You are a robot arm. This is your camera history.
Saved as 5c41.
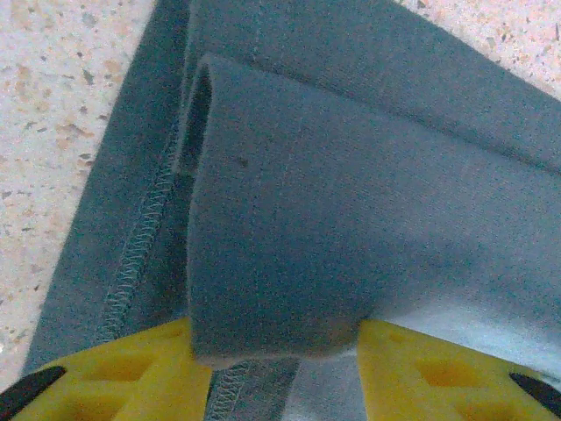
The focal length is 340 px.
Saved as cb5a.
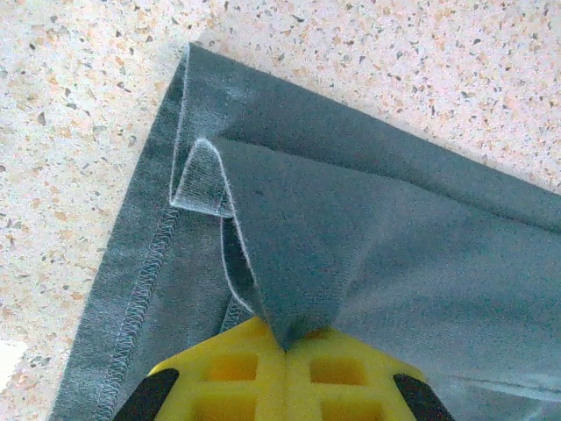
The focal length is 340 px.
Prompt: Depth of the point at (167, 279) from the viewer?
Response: 13.5 cm

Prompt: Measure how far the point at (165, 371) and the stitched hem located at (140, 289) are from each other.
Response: 7.7 cm

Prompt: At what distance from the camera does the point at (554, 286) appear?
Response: 18.1 cm

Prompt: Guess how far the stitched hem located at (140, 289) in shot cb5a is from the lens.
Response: 13.3 cm

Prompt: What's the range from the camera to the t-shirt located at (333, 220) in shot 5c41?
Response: 8.2 cm

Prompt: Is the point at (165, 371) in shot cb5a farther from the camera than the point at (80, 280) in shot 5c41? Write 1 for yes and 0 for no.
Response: 0

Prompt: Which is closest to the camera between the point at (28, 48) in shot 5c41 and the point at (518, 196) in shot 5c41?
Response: The point at (28, 48) in shot 5c41

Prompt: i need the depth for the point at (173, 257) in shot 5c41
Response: 9.5 cm

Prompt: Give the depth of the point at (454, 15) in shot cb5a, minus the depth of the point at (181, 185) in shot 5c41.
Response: 6.5 cm

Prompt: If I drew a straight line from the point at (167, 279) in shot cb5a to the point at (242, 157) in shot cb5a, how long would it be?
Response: 6.2 cm

